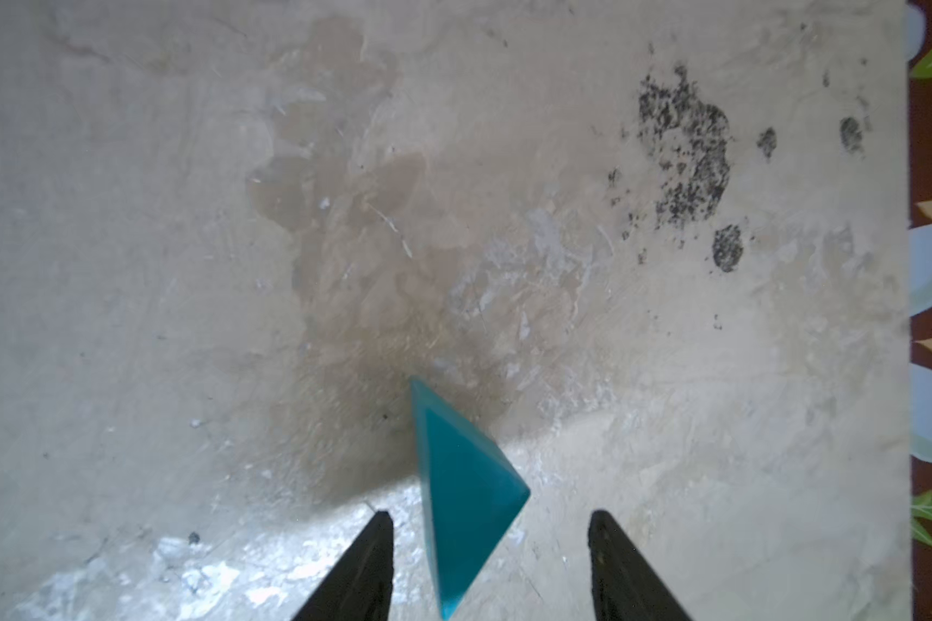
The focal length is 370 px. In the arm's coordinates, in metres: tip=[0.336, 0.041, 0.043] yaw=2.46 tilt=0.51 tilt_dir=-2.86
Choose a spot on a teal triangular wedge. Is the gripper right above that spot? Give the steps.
Teal triangular wedge: pixel (474, 490)
Where the gripper would land: (484, 531)
Offset right in the image ≈ -0.002 m
Offset up in the image ≈ 0.010 m
Image right, in the arm's axes = (cos(yaw), sin(yaw)) = (cos(2.46), sin(2.46)) = (-0.777, 0.630)
Image up, in the arm's axes = (-sin(yaw), cos(yaw)) = (-0.630, -0.777)
Move = offset right * image right + offset up * image up = -0.002 * (-0.777, 0.630) + 0.010 * (-0.630, -0.777) = (-0.005, -0.009) m
Target = tip + move = (0.336, 0.041) + (-0.005, -0.009) = (0.331, 0.032) m
Length of the move = sqrt((-0.005)^2 + (-0.009)^2) = 0.010 m
Lined up (within 0.02 m)? 0.010 < 0.02, so yes
